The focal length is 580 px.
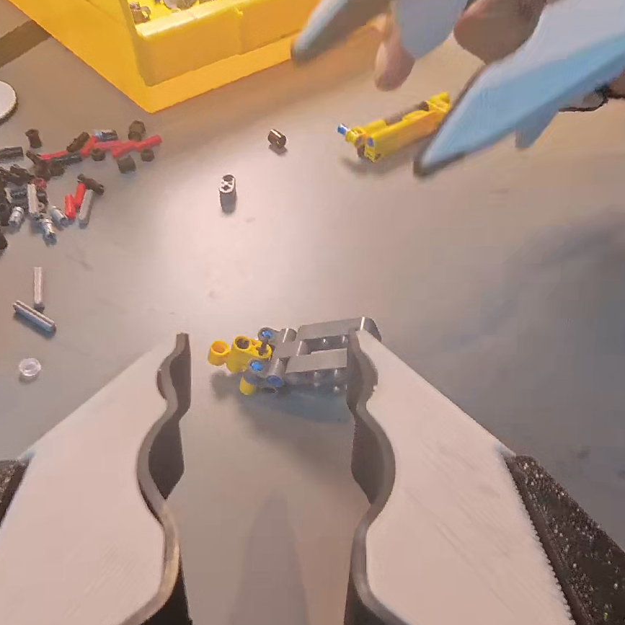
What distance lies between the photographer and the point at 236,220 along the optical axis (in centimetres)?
30.3

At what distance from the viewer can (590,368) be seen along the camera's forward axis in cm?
24.6

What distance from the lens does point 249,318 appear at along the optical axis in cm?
25.7

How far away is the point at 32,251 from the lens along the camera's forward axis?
281 mm

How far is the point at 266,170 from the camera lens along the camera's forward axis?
332 mm

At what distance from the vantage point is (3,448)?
0.207 metres

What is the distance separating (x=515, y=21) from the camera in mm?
244

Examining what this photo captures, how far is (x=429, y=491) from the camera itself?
8.6 cm

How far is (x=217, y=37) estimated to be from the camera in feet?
1.130
